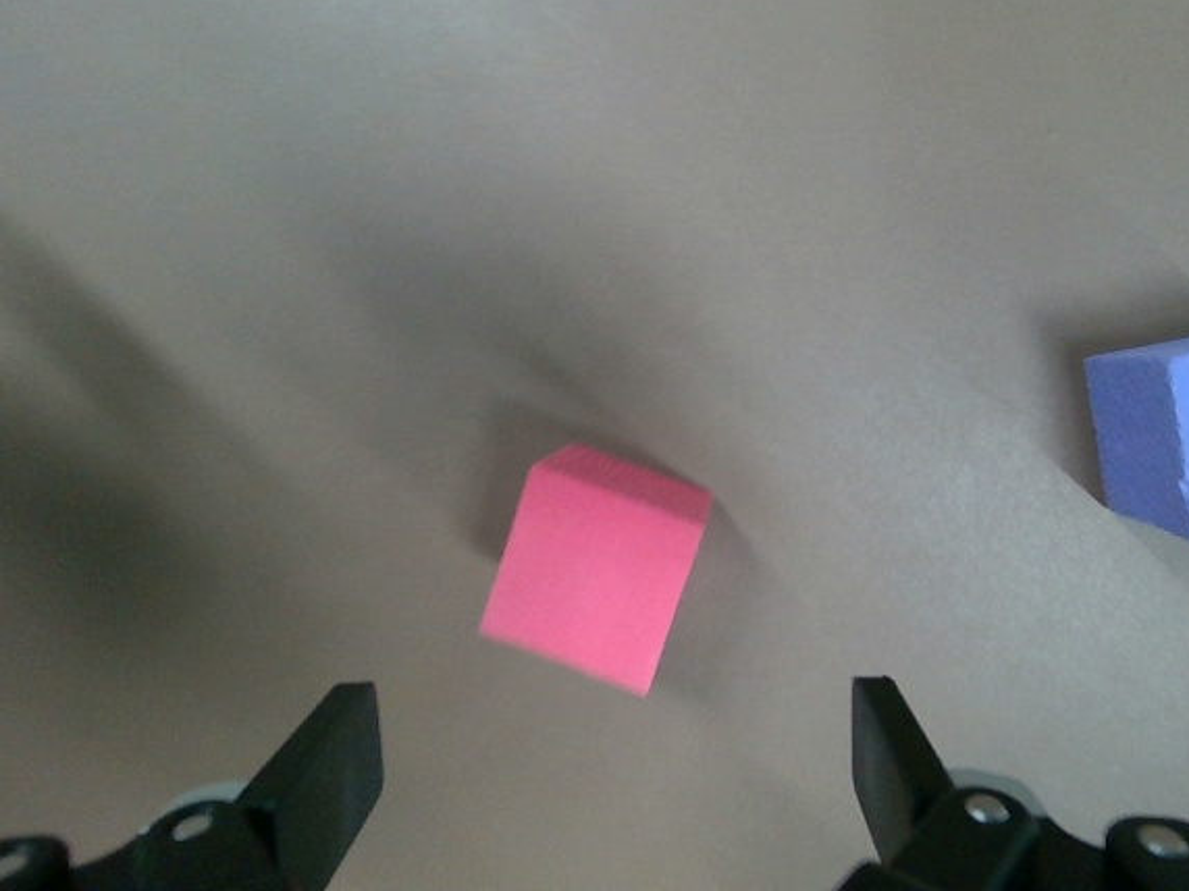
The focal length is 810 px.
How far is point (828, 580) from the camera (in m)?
0.309
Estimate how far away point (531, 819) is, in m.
0.323
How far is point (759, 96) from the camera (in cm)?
30.2
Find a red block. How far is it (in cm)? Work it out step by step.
Pixel: (597, 568)
Opposite edges: (510, 534), (682, 595)
Apparent size = √((682 − 510)² + (595 − 534)²) = 182 px
True size ≈ 5.9 cm
Depth = focal length × true size ÷ apparent size = 810 × 5.9 ÷ 182 = 26.3 cm
